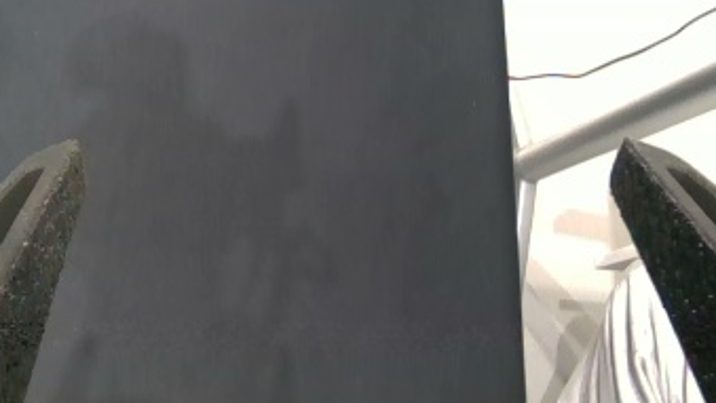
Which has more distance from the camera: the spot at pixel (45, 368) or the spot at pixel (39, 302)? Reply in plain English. The spot at pixel (45, 368), I'd say.
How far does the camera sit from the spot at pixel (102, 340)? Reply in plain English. The spot at pixel (102, 340) sits about 33.4 centimetres away.
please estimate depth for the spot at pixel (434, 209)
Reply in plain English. About 42.0 centimetres from the camera.
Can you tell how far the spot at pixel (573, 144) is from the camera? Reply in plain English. Somewhere near 108.3 centimetres.
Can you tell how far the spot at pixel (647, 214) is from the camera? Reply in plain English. Roughly 11.9 centimetres from the viewpoint.
